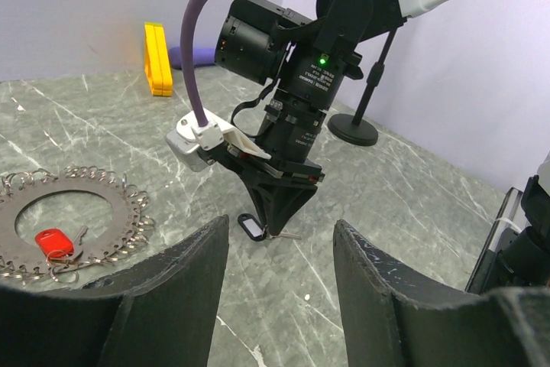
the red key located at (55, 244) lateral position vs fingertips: Left by 22.4 centimetres
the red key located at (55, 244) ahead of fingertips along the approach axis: 7.1 centimetres
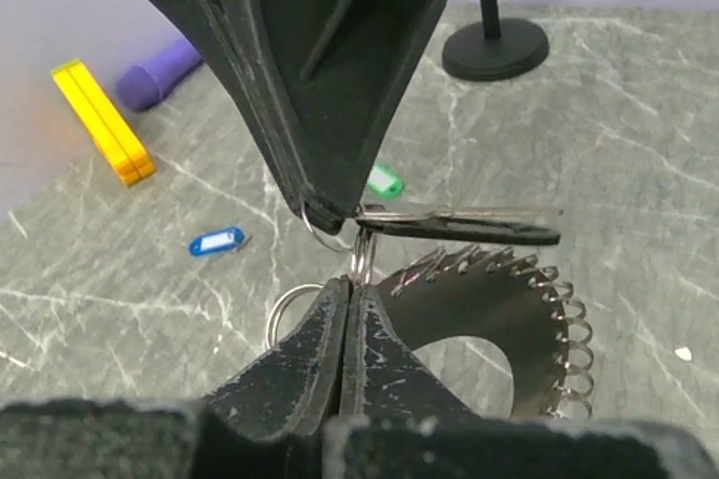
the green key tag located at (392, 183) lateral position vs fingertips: Right by 1.4 centimetres
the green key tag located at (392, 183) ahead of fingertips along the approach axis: 28.5 centimetres
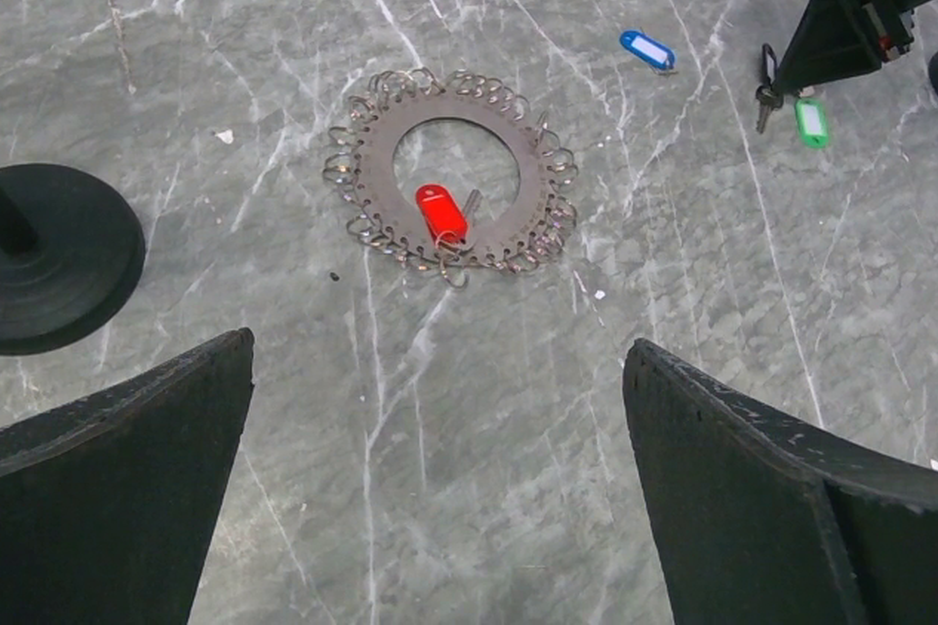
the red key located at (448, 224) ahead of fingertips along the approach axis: 19.6 centimetres
